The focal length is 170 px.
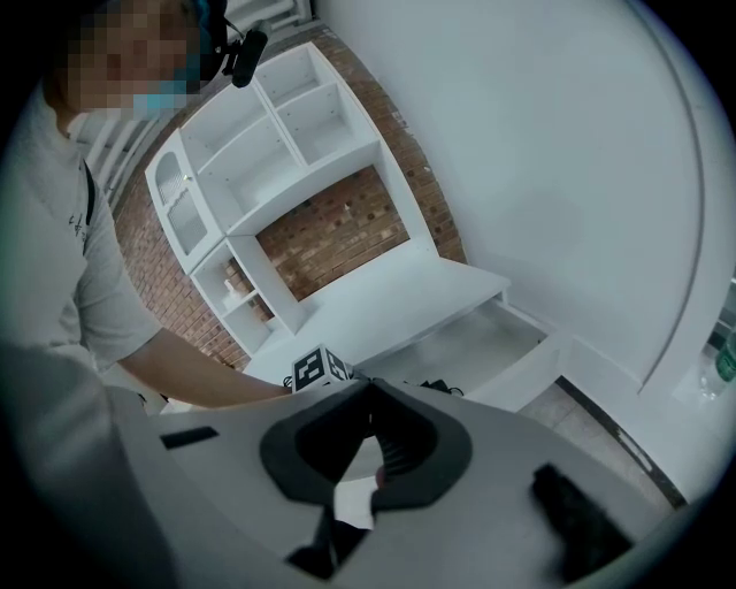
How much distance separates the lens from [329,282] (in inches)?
38.82

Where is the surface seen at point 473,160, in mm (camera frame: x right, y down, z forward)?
(424, -545, 551)

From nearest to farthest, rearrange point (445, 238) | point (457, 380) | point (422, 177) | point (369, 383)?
point (369, 383)
point (457, 380)
point (422, 177)
point (445, 238)

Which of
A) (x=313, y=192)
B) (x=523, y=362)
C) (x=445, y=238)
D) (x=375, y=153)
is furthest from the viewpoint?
(x=445, y=238)

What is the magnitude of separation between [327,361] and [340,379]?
3.1 cm

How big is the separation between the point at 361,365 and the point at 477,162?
2.756ft

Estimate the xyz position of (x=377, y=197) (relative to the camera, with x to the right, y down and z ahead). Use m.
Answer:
(0.041, -0.511, 0.863)

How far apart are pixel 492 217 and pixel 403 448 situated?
0.88 meters

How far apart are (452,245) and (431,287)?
0.66 metres

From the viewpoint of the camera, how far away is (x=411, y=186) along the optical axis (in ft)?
2.85

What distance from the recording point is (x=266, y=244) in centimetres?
87.9

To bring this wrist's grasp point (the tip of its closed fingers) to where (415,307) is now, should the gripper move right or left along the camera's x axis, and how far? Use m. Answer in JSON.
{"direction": "right", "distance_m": 0.127}

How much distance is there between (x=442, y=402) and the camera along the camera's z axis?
0.07 meters

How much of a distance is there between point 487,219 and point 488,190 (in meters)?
0.14

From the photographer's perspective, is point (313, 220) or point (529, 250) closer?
point (529, 250)

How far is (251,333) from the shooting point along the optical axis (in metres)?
0.80

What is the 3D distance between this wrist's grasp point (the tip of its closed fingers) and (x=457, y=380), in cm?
34.0

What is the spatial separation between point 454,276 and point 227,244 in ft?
2.77

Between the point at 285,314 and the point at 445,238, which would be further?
the point at 445,238

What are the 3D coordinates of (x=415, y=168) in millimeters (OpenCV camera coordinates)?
(254, -693, 834)

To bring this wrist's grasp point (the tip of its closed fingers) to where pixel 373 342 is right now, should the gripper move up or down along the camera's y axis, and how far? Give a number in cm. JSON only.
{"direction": "down", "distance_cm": 6.7}

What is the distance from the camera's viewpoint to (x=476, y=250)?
0.89 m

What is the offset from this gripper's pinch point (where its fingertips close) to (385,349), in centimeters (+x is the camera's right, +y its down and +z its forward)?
(4.1, 6.9, 25.6)

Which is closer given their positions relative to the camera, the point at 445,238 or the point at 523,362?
the point at 523,362

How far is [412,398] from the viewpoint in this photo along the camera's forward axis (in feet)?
0.25

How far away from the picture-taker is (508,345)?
0.33 m

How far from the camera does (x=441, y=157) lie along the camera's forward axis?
0.71m
